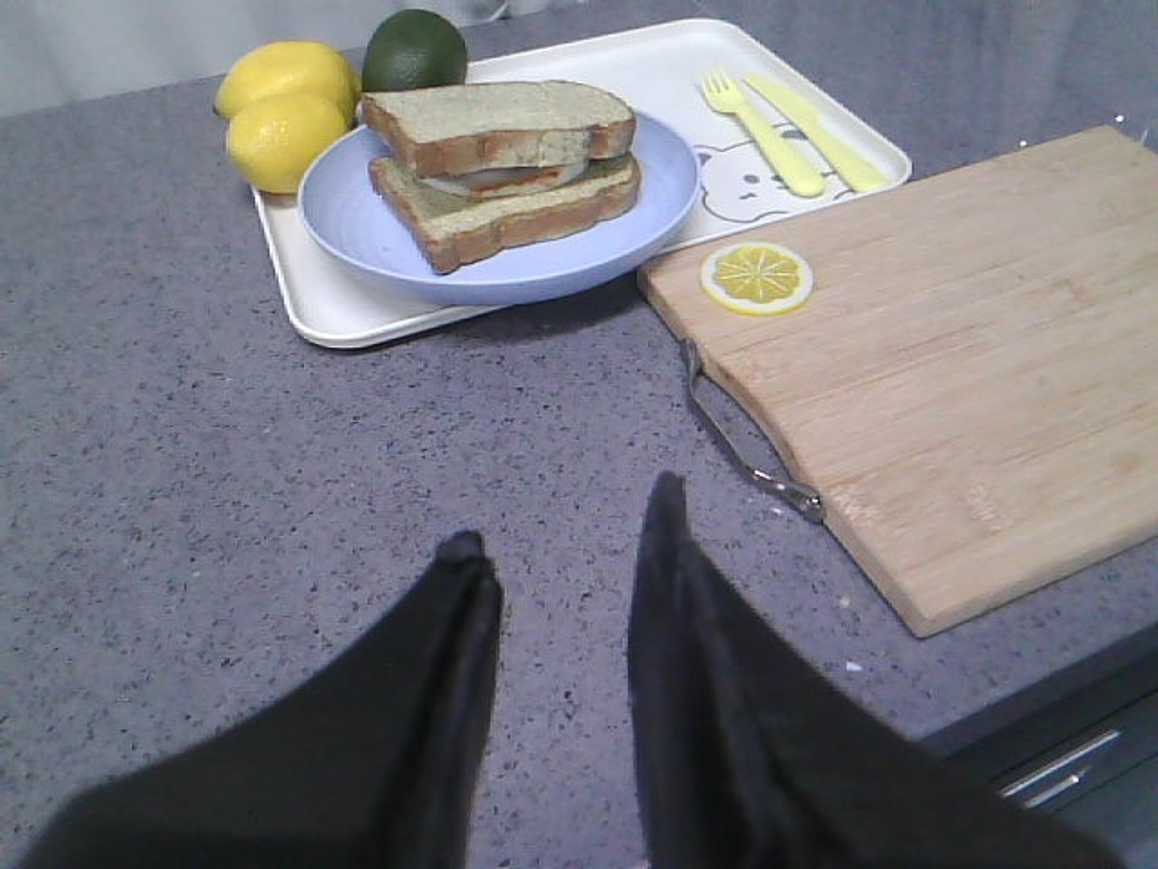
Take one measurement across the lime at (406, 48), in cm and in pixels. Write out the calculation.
Real size ≈ 6.5 cm
Edge pixels: (366, 51), (465, 46)
Size in the image = √((465 - 366)² + (51 - 46)²) = 99 px
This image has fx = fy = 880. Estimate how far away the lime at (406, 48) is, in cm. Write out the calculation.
Distance from the camera = focal length · real size / size in the image = 880 · 6.5 / 99 = 57.8 cm
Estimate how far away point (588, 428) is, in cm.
41.3
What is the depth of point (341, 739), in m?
0.07
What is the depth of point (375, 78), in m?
0.57
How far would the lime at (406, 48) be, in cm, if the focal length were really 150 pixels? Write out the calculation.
Distance from the camera = focal length · real size / size in the image = 150 · 6.5 / 99 = 9.8 cm
